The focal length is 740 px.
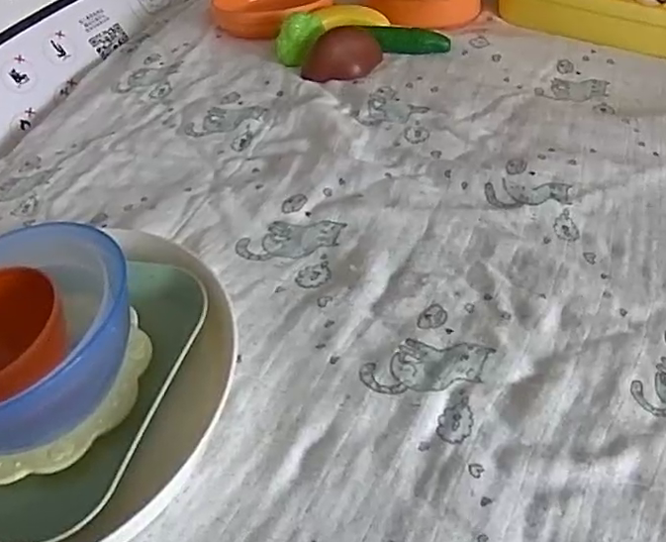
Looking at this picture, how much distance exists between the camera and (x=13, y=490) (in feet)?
0.804

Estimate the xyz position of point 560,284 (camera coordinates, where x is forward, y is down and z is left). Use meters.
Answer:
(0.313, 0.004, -0.099)

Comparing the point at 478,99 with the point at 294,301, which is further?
the point at 478,99

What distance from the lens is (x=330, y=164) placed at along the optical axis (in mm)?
387

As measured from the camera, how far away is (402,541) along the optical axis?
0.230m

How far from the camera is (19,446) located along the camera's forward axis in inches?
9.38

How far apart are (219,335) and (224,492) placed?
2.40 inches

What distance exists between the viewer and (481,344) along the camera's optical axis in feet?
0.954

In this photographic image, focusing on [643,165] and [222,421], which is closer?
[222,421]

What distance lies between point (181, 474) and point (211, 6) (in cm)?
41.6

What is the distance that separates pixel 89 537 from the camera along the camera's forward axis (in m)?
0.220

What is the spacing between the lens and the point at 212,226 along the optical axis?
364 millimetres

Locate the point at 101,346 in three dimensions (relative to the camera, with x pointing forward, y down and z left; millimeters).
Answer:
(241, 23, 79)

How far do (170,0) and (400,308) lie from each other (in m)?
0.508

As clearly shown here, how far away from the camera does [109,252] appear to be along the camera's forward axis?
0.888 feet

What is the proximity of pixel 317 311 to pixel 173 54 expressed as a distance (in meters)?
0.308

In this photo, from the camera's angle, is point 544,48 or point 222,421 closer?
point 222,421

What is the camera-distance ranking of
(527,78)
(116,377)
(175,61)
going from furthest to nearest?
1. (175,61)
2. (527,78)
3. (116,377)

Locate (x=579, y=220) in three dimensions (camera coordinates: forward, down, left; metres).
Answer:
(0.350, -0.028, -0.120)

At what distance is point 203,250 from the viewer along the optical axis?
1.147 ft

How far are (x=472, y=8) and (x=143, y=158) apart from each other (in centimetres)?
26.4

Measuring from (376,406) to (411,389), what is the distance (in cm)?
1.5

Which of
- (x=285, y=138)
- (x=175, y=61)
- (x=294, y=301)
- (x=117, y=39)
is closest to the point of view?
(x=294, y=301)
